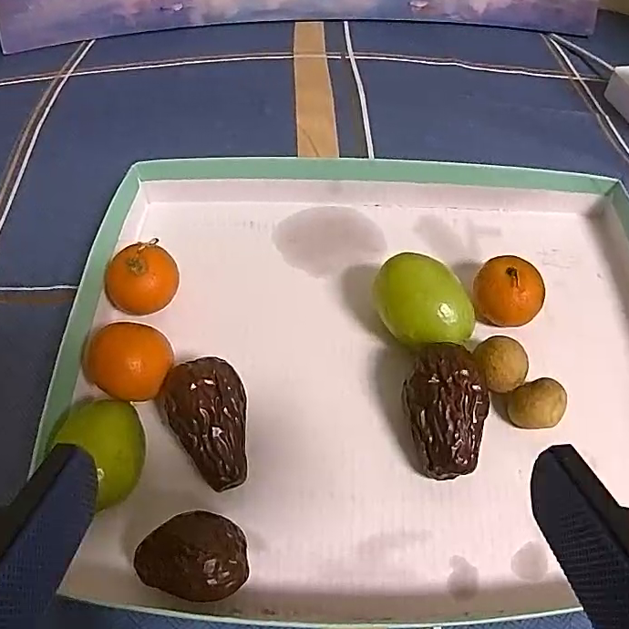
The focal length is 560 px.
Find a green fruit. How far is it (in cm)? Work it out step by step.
Position in the image: (421, 299)
Endpoints: (375, 302), (467, 295)
Size in the image = sqrt((467 - 375)^2 + (302 - 295)^2) = 92 px
Actual size: about 4.1 cm
Distance from the camera = focal length * actual size / size in the image = 560 * 4.1 / 92 = 25.0 cm
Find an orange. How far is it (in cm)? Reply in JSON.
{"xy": [128, 357], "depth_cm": 22.5}
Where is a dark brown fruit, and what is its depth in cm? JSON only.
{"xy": [193, 559], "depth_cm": 17.8}
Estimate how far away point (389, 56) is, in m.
0.420
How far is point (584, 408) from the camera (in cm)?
24.0
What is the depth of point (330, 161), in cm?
30.2
